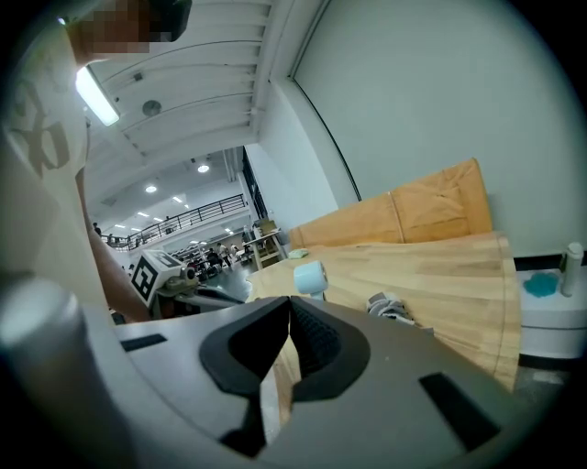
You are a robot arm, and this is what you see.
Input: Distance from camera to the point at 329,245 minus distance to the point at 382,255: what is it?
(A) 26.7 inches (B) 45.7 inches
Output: A
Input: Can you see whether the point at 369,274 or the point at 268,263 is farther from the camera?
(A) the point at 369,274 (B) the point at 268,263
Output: B
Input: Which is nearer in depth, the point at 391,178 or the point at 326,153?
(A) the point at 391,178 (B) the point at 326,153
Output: A
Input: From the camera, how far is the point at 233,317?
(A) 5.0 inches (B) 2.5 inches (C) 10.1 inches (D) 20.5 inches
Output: B
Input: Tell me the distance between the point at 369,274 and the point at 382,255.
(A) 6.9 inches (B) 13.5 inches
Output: A
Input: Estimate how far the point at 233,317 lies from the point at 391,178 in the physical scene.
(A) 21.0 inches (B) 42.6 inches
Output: B
